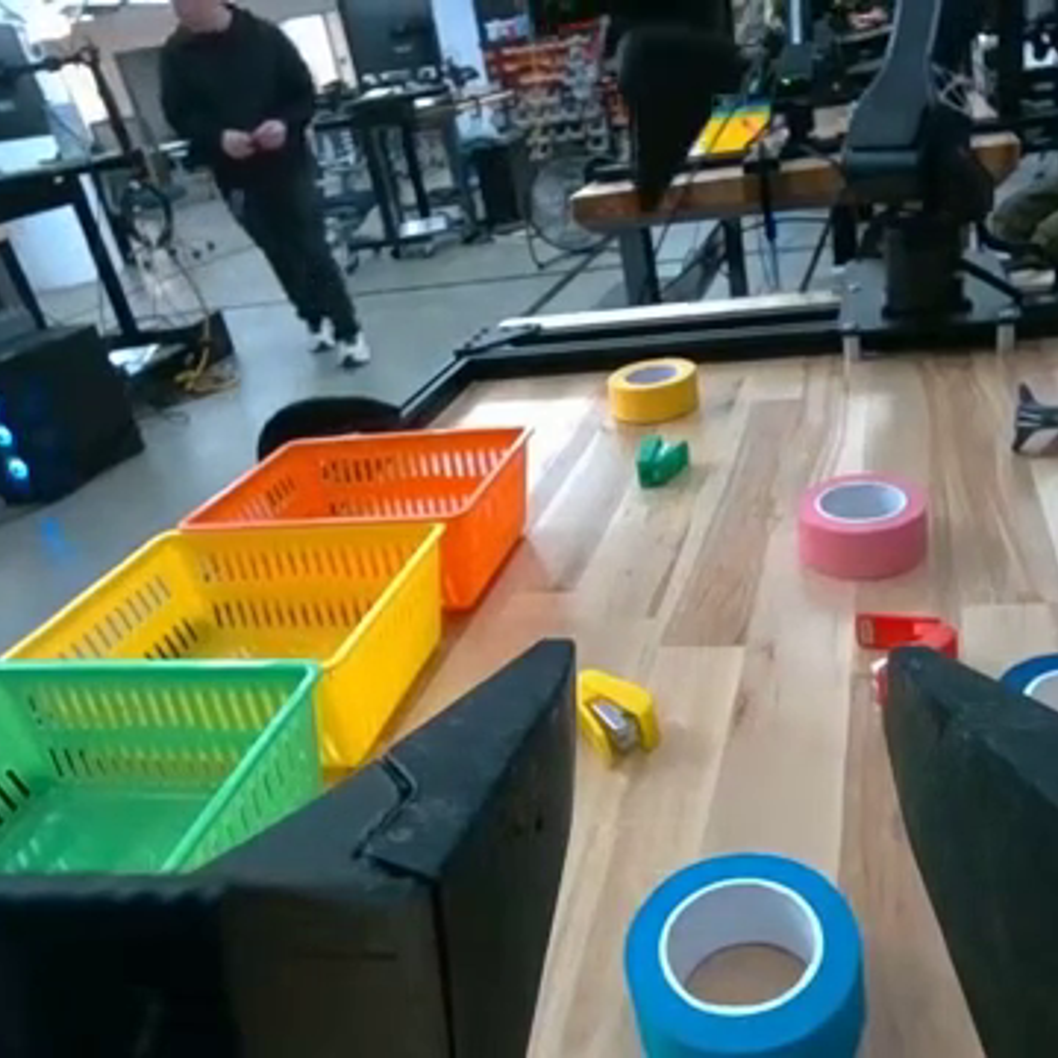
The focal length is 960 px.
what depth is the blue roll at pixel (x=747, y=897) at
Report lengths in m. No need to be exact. The camera is 0.26m from the blue roll at pixel (x=747, y=897).
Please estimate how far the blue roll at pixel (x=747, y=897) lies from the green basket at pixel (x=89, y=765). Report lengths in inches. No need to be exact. Best guess: 11in.
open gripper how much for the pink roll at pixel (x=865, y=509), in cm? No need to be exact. That'd be about 6cm.
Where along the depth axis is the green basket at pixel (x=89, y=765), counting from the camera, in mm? I'd say 370mm.
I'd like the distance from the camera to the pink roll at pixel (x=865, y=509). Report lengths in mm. 464mm or so.
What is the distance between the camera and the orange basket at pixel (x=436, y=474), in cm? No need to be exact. The depth is 54cm.
